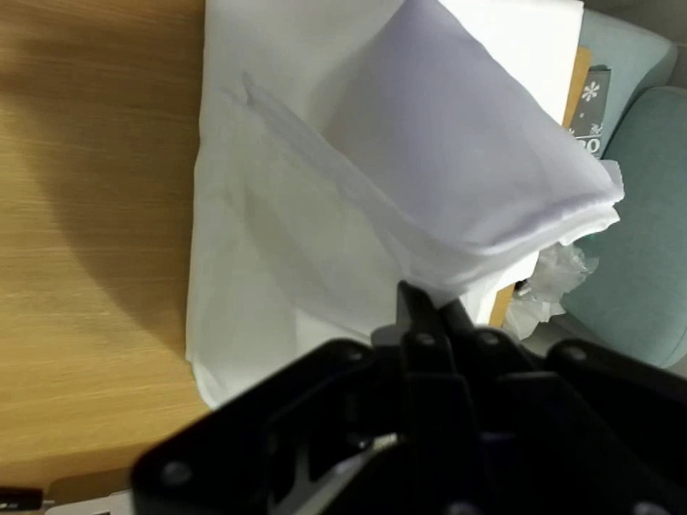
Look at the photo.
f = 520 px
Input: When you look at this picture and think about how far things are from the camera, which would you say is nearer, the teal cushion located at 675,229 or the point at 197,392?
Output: point at 197,392
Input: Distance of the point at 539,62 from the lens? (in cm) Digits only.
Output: 48.6
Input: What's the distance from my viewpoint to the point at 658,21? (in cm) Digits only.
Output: 111.8
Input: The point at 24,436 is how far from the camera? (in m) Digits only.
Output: 0.416
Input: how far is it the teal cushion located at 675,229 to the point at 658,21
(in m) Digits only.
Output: 0.463
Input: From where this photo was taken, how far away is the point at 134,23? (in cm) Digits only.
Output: 32.7
